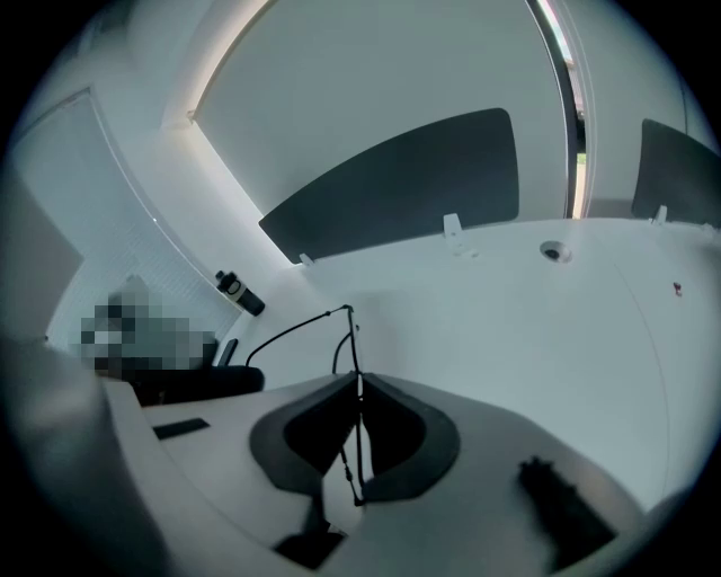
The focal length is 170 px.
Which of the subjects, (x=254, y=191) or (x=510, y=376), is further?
(x=254, y=191)

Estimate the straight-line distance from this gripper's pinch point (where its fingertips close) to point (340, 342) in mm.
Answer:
237

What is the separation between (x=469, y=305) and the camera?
25.0cm

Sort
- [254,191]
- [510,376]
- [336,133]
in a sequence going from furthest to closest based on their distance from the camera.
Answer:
[254,191] > [336,133] > [510,376]

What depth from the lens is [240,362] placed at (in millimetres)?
457

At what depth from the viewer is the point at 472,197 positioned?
0.976ft

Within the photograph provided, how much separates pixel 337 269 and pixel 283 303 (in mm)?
230

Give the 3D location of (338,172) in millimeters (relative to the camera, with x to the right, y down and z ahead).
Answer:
(-58, -272, 362)

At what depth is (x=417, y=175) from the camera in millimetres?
309

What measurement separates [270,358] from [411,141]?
0.598 m

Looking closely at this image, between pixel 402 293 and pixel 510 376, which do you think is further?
pixel 402 293

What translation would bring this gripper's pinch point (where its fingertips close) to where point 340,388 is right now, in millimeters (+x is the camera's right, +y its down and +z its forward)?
(-4, 0, -26)

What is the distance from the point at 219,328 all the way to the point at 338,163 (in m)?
0.882

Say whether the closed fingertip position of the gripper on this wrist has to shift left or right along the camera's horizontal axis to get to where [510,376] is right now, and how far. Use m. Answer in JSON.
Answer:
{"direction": "right", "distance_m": 0.193}

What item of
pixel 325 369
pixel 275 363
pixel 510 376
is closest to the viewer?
pixel 510 376

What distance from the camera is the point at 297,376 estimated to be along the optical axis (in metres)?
0.323

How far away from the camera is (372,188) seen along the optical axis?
0.368m

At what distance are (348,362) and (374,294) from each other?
155 mm

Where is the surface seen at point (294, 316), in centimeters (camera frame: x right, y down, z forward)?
(-20.0, 8.9, 47.6)

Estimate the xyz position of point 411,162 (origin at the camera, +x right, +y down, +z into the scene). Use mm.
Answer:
(100, -250, 293)

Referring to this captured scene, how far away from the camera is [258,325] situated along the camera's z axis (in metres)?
0.554

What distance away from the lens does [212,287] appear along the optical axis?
644mm

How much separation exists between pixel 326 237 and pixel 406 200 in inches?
11.35

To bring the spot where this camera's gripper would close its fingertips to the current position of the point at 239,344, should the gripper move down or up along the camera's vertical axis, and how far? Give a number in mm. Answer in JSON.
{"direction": "down", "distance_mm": 166}

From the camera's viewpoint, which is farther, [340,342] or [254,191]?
[254,191]

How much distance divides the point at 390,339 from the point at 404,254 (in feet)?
0.745

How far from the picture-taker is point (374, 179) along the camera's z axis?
349 millimetres
